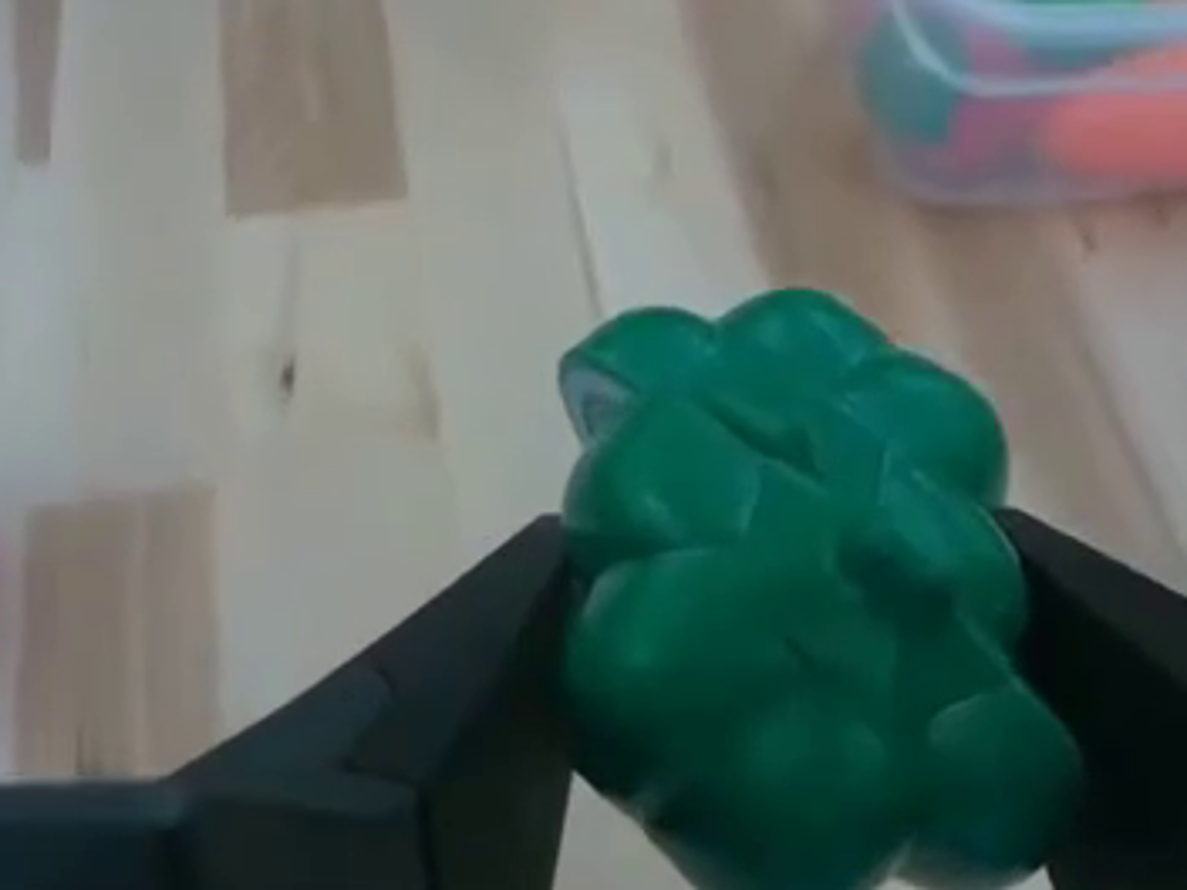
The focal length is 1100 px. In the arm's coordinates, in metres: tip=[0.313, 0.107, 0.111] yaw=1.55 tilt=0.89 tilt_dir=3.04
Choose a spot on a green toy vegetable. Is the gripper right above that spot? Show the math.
Green toy vegetable: pixel (817, 733)
Spot straight below the gripper: (781, 553)
Error right in the image ≈ -0.003 m
Error up in the image ≈ -0.022 m
Image right, in the arm's axes = (cos(yaw), sin(yaw)) = (cos(1.55), sin(1.55)) = (0.021, 1.000)
Image up, in the arm's axes = (-sin(yaw), cos(yaw)) = (-1.000, 0.021)
Move = error right * image right + error up * image up = -0.003 * (0.021, 1.000) + (-0.022) * (-1.000, 0.021) = (0.022, -0.003) m
Target = tip + move = (0.313, 0.107) + (0.022, -0.003) = (0.335, 0.104) m
Distance to move = sqrt(0.022^2 + (-0.003)^2) = 0.022 m
Lined up (within 0.02 m)? 0.022 >= 0.02, so no
